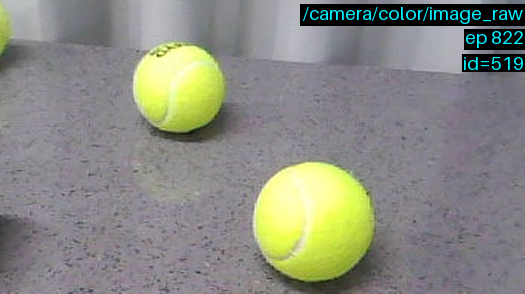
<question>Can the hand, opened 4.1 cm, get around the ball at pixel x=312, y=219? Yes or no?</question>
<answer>no</answer>
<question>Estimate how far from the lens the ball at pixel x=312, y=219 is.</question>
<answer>approximately 37.8 cm</answer>
